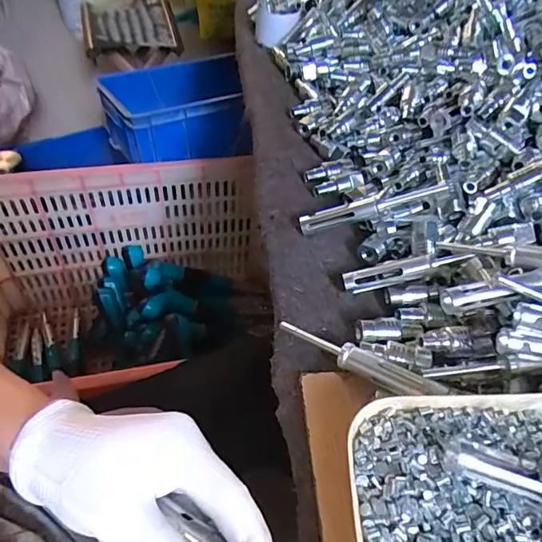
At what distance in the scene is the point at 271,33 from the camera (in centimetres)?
66.9

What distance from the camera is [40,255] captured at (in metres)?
0.969

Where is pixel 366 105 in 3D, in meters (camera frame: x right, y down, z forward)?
(0.107, -0.185, 0.517)

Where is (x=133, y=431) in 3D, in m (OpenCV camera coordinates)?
(-0.075, 0.088, 0.253)

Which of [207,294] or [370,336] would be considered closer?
[370,336]

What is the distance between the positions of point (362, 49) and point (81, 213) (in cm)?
62.5

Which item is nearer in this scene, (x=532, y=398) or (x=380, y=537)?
(x=380, y=537)

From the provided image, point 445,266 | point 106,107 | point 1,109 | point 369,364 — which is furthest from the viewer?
point 1,109

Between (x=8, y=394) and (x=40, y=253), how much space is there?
753 mm

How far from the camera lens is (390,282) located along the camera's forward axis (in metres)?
0.383

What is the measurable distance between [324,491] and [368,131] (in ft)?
1.212

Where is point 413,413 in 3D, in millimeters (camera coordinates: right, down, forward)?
(85, 85, 275)

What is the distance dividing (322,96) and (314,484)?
45.2cm

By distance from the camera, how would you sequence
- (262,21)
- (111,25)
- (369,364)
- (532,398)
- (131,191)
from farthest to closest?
1. (111,25)
2. (131,191)
3. (262,21)
4. (369,364)
5. (532,398)

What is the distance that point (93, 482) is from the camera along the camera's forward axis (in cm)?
23.3

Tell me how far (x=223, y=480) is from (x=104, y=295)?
2.505ft

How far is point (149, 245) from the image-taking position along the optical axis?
3.343 ft

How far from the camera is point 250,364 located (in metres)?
0.481

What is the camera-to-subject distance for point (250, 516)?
235 mm

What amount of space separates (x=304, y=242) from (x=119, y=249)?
26.54 inches

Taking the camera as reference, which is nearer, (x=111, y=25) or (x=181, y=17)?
(x=111, y=25)

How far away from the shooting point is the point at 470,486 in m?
0.251

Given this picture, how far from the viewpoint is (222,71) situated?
1.053 meters
